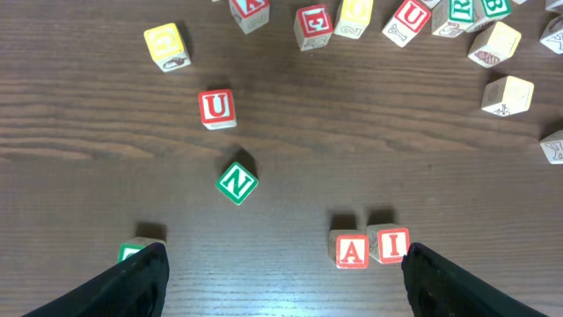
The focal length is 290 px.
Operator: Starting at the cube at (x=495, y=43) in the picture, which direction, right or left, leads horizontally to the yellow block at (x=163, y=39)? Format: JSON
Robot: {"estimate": "left"}
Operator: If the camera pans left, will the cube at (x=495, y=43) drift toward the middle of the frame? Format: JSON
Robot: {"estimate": "no"}
